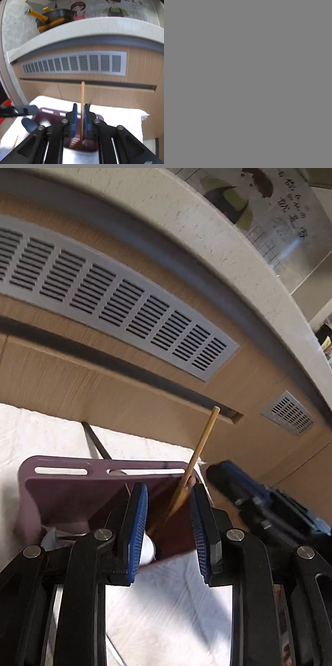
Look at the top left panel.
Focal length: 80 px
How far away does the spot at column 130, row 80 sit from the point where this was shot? 23.4 cm
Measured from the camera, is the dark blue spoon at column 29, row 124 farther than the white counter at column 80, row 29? no
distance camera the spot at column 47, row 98 41.2 cm
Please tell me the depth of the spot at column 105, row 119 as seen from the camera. 25.8 cm
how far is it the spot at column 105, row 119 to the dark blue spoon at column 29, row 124 25.4 cm
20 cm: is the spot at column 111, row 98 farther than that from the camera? yes
